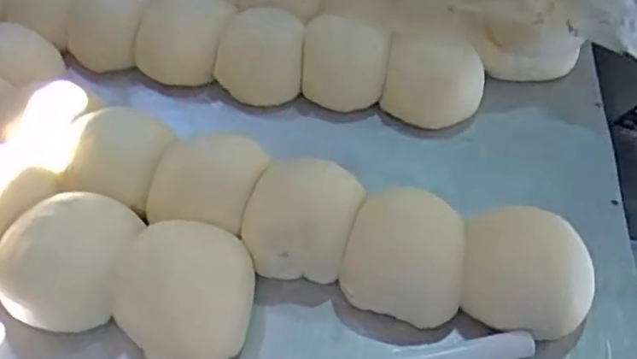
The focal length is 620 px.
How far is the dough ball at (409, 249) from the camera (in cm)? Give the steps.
Edge pixels: (414, 187), (414, 326)
Actual span ≈ 12.1 cm
Span in the image = 326 - 187 = 139 px
Depth = focal length × actual span / span in the image = 620 × 12.1 / 139 = 54.0 cm
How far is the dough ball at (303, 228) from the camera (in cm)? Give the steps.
Edge pixels: (313, 158), (313, 281)
Actual span ≈ 11.1 cm
Span in the image = 281 - 158 = 123 px
Depth = focal length × actual span / span in the image = 620 × 11.1 / 123 = 56.0 cm
